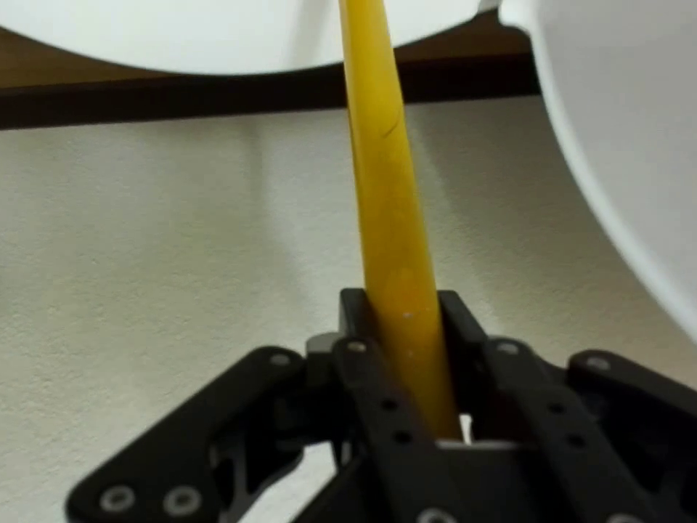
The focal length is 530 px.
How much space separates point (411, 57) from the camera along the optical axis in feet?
3.013

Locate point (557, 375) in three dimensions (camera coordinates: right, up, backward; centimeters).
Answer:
(4.9, -2.7, -12.9)

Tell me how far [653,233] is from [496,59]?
707mm

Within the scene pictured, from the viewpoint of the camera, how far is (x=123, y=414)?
1.842 feet

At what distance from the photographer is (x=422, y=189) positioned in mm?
759

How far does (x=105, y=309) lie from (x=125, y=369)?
0.090 m

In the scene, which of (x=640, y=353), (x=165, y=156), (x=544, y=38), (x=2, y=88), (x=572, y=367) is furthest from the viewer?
(x=2, y=88)

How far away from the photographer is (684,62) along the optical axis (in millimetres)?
293

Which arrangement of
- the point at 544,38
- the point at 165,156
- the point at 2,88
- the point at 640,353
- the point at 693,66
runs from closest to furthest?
the point at 693,66, the point at 544,38, the point at 640,353, the point at 165,156, the point at 2,88

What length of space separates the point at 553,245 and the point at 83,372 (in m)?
0.596

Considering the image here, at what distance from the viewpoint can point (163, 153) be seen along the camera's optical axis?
0.787 metres

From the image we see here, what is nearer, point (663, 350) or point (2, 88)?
point (663, 350)

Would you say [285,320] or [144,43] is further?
[285,320]

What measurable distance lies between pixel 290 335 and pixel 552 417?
0.535m

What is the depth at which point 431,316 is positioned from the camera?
150mm

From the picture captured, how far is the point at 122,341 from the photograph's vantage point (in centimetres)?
61.0

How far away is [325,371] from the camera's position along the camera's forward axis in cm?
12.6

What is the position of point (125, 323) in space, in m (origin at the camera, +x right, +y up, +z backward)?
(-0.269, -0.075, -0.624)

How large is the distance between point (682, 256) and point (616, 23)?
144 mm

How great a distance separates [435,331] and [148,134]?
77.2 cm

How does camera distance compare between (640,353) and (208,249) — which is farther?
(208,249)

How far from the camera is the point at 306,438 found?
0.397ft

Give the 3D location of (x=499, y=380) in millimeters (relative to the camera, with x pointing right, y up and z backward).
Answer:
(32, -26, -117)
